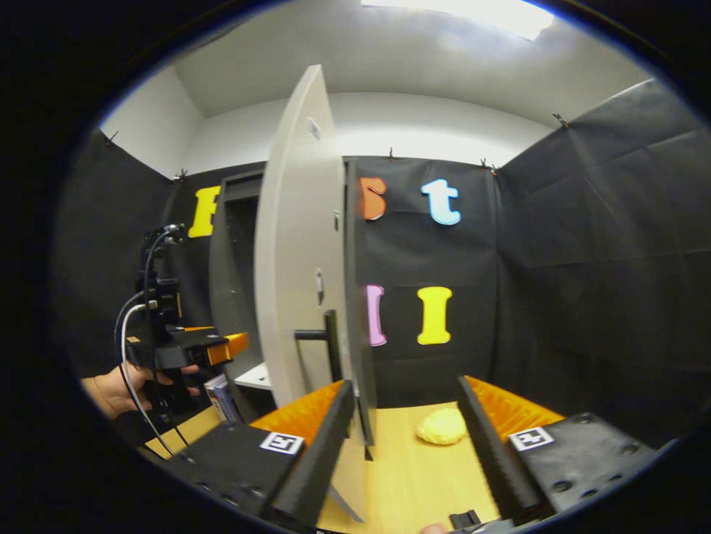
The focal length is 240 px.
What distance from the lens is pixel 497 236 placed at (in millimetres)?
933

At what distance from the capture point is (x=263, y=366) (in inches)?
21.28

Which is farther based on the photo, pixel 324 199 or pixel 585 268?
pixel 585 268

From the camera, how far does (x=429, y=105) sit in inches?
46.38

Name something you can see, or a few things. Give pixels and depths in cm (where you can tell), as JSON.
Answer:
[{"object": "yellow coaster", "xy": [443, 426], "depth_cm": 47.2}, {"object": "wooden table", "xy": [408, 482]}, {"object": "door", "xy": [298, 245], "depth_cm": 18.4}]

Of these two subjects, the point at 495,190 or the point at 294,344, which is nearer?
the point at 294,344

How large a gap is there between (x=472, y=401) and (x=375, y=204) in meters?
0.94

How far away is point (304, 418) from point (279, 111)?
160.2 cm

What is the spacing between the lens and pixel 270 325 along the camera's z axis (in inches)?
5.29

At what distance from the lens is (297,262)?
18.2cm

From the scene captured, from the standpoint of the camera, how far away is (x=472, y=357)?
901 mm

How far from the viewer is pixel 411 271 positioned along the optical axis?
36.94 inches

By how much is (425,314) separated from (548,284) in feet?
1.66

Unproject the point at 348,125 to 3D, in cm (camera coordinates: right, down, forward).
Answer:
(-8.4, -90.6, 114.1)

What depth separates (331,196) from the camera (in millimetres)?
334

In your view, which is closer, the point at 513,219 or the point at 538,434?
the point at 538,434

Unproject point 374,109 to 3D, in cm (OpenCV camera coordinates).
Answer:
(5.6, -110.5, 117.5)

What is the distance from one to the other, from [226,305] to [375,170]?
85.0 centimetres
